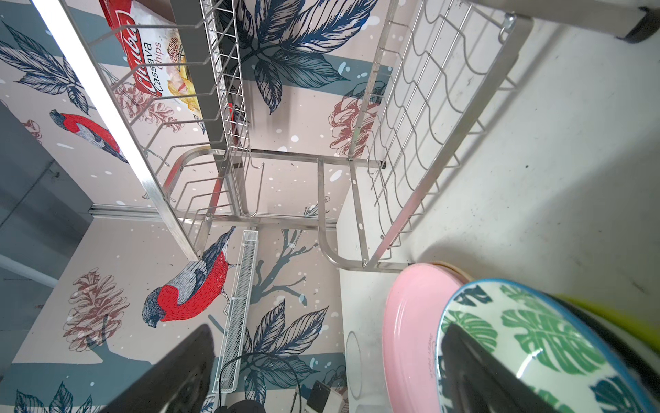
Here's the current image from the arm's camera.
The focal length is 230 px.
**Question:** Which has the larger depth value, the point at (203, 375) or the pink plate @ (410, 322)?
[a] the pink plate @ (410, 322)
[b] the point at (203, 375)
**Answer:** [a]

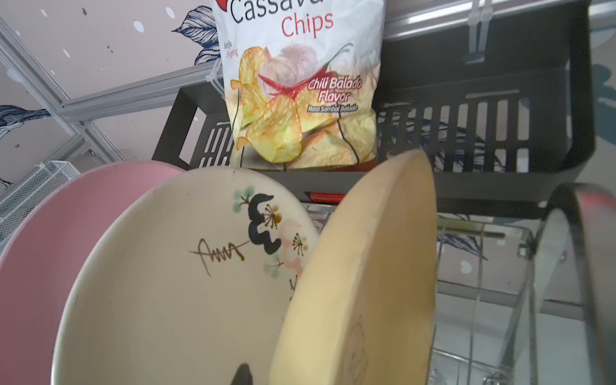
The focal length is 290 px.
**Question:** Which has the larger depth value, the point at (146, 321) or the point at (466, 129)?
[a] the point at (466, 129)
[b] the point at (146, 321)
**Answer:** [a]

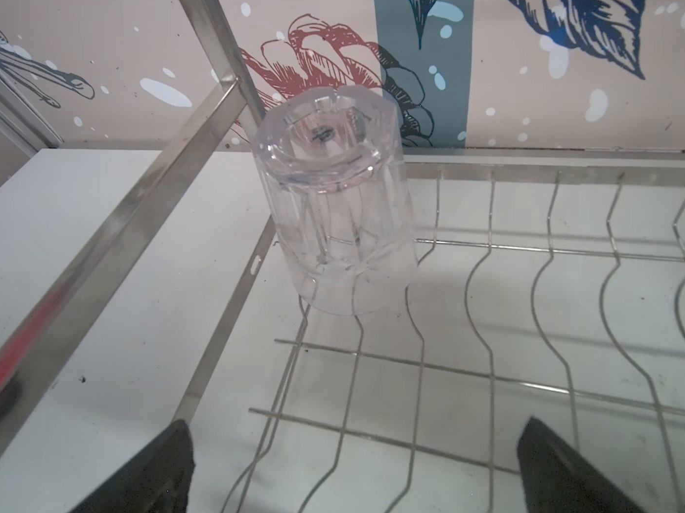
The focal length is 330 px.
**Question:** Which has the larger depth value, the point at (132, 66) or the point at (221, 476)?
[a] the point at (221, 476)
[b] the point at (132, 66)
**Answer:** [b]

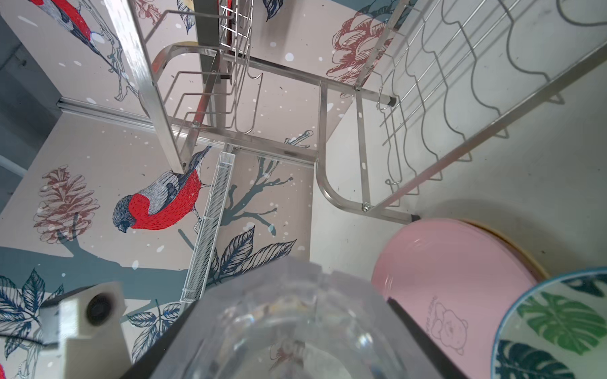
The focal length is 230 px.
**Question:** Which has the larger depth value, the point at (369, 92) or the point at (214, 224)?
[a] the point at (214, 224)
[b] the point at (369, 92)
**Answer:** [a]

